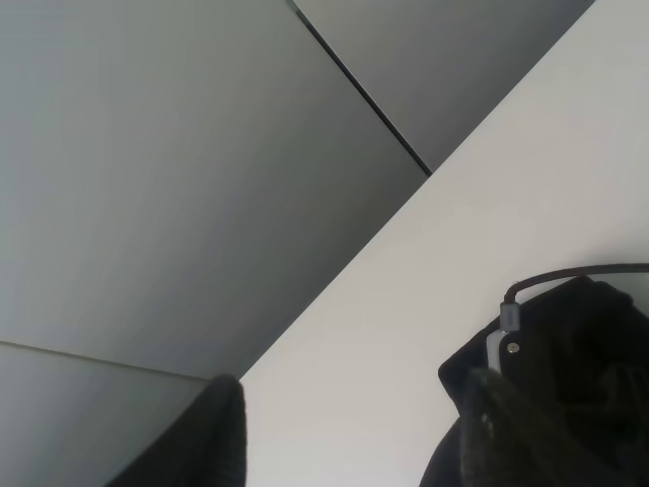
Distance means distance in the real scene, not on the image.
### Checking: how far is the spot at x=57, y=385 from the spot at x=552, y=217? Reply in plain English.
The segment joining the spot at x=57, y=385 and the spot at x=552, y=217 has a length of 0.498 metres.

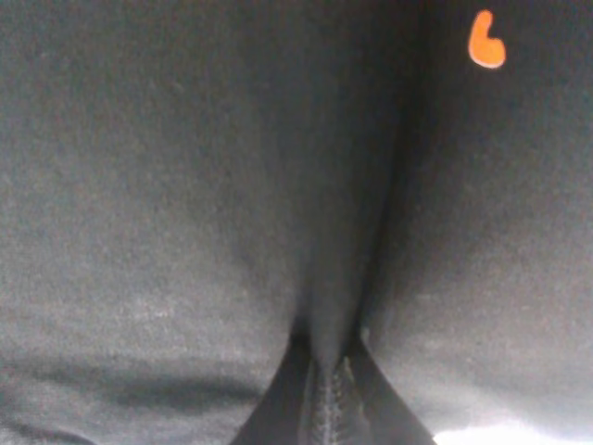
### Checking: how far is the spot at x=210, y=228 from the spot at x=251, y=61? Reply in plain English.
The segment joining the spot at x=210, y=228 and the spot at x=251, y=61 has a length of 0.036 metres.

